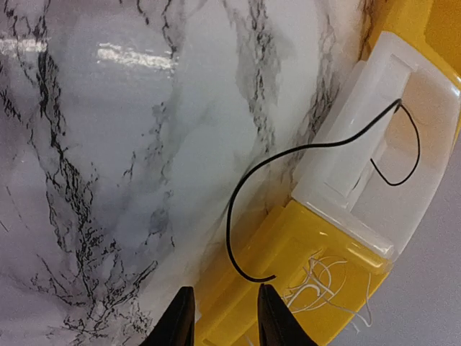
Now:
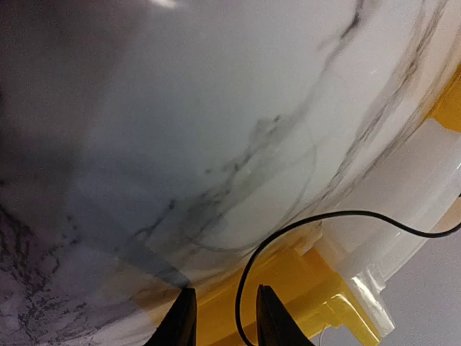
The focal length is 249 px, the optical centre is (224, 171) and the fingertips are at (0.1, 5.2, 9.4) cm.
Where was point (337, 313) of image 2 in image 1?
[312, 236]
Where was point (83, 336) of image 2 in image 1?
[129, 298]
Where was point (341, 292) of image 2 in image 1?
[302, 215]
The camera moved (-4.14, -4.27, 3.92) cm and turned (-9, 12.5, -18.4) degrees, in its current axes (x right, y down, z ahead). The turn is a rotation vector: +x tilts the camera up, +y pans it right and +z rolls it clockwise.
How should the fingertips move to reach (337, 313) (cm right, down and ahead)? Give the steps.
Match in image 1: (312, 236)
Lens distortion: too large to triangulate
Estimated depth ≈ 8.9 cm
Right of the camera ≈ 4.9 cm
Down from the camera ≈ 6.2 cm
From the fingertips = (right, down, depth) − fingertips = (4.9, 6.2, 8.9) − (0.1, 5.2, 9.4) = (4.8, 1.0, -0.5) cm
Is that point where the fingertips would close? maybe
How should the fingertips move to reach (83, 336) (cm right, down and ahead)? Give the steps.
Match in image 1: (129, 298)
Lens distortion: too large to triangulate
Estimated depth ≈ 8.0 cm
Right of the camera ≈ -6.2 cm
Down from the camera ≈ 7.2 cm
From the fingertips = (right, down, depth) − fingertips = (-6.2, 7.2, 8.0) − (0.1, 5.2, 9.4) = (-6.3, 2.0, -1.4) cm
Is that point where the fingertips would close? no
